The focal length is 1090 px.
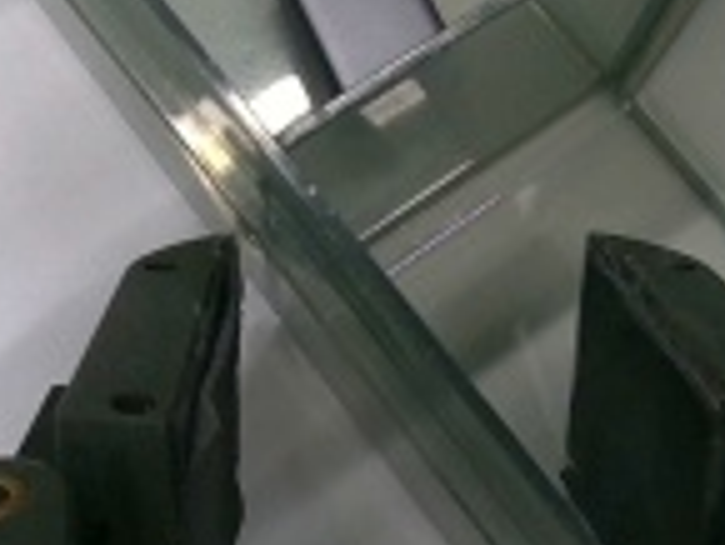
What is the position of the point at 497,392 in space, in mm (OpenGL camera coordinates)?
(14, -12, -111)

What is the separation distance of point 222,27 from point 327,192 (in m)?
0.043

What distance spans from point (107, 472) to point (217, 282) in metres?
0.023

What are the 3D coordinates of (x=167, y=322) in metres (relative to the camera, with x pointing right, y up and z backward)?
(-0.013, -0.004, -0.074)

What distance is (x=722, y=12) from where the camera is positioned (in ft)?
0.333

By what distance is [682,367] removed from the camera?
2.80 inches

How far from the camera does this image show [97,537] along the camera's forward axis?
6.2 centimetres

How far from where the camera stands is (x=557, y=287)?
0.115 m

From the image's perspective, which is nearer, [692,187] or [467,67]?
[467,67]

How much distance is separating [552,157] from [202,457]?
0.063m

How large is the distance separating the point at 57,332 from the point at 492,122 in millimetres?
49

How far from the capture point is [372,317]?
7.0 centimetres

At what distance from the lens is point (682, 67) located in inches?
4.35

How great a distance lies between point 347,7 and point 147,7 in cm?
4.4

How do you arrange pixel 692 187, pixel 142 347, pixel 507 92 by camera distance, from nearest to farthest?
pixel 142 347 < pixel 507 92 < pixel 692 187

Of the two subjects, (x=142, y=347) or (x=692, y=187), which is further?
(x=692, y=187)

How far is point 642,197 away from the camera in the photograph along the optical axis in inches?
4.70

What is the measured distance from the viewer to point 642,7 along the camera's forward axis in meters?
0.103

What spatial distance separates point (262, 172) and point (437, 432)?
0.068ft

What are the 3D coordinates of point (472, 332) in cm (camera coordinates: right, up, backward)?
(1.1, -0.6, -11.3)

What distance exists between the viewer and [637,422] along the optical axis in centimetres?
7.8

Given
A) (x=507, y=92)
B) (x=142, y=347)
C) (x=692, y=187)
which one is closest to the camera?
(x=142, y=347)
